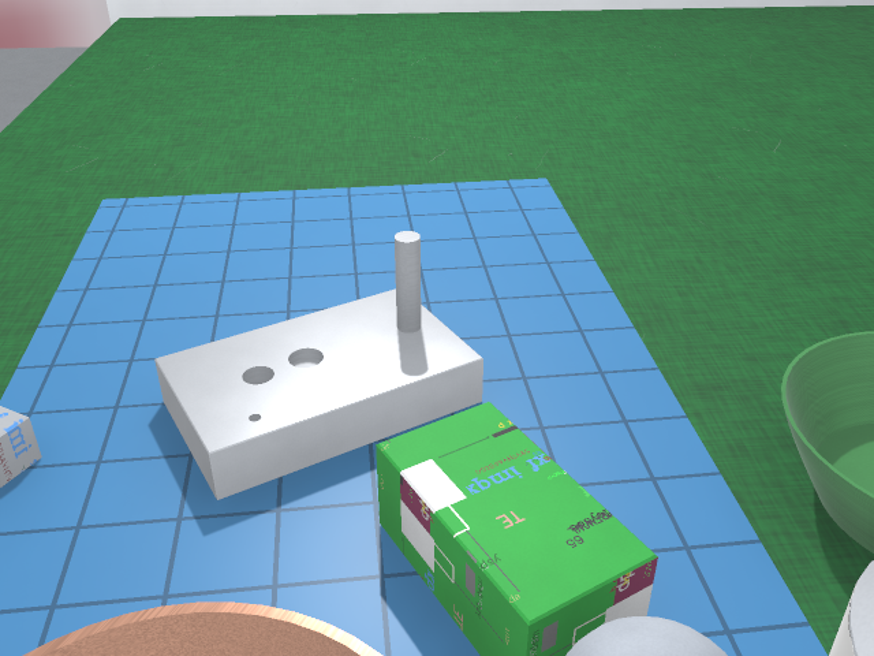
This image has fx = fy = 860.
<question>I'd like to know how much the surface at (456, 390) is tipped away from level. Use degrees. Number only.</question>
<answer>90</answer>
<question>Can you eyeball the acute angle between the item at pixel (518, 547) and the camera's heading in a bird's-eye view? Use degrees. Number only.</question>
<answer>31</answer>
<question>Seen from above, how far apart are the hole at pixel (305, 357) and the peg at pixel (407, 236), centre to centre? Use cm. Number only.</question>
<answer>5</answer>
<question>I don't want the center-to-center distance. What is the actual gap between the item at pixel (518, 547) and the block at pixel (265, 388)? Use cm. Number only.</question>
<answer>5</answer>
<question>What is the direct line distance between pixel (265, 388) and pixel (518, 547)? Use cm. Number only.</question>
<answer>15</answer>
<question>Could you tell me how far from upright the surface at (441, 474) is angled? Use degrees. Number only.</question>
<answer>90</answer>
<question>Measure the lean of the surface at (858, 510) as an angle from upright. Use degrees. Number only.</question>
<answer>27</answer>
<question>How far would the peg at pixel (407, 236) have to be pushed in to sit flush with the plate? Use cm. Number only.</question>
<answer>5</answer>
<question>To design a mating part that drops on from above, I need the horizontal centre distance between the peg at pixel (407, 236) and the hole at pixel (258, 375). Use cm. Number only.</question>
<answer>8</answer>
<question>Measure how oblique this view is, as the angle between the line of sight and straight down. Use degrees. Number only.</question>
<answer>58</answer>
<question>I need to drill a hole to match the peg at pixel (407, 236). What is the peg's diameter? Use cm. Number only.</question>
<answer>1</answer>
